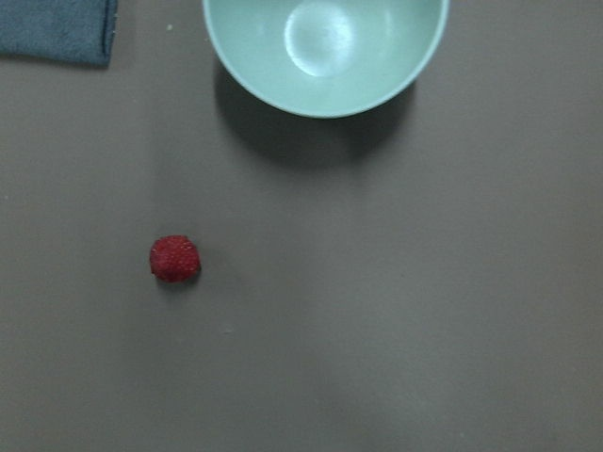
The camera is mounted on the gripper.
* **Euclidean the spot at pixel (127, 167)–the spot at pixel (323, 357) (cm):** 18
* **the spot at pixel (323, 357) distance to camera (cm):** 29
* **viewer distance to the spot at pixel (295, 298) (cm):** 29
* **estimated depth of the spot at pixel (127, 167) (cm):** 29
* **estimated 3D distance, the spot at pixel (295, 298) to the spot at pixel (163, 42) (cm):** 19
